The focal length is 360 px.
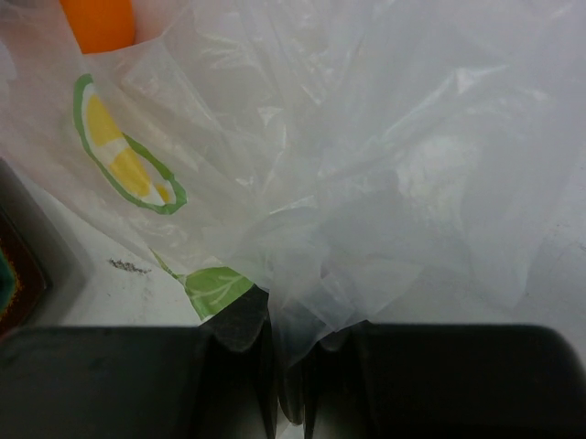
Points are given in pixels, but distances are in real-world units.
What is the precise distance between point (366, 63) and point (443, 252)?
3.02 inches

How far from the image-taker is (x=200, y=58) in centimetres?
16.2

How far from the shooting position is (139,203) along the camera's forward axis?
169 millimetres

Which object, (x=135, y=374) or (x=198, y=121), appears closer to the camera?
(x=135, y=374)

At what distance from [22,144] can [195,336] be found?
22.3 cm

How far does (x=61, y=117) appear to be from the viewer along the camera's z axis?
0.626 ft

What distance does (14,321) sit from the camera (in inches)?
7.10

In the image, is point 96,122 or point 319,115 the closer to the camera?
point 319,115

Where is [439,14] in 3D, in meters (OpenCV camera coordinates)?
(0.054, -0.074, 0.129)

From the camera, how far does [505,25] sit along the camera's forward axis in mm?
123

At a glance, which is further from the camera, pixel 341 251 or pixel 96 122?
pixel 96 122

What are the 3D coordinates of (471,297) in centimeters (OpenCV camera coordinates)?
(6.3, 2.8, 12.4)

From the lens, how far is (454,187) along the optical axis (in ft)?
0.421

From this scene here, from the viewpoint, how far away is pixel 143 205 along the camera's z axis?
0.553 feet

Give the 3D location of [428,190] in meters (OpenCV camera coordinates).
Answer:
(0.051, -0.010, 0.131)

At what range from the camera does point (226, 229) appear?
0.513 ft

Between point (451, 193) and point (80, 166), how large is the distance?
17.8 centimetres

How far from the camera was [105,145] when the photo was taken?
0.578 ft

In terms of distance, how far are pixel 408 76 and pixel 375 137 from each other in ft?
0.082

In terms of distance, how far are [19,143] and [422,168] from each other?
213 mm

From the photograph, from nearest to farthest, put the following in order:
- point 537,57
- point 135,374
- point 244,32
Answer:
point 135,374, point 537,57, point 244,32

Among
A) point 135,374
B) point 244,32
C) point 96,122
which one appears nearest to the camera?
point 135,374

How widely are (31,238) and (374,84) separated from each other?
0.193 meters
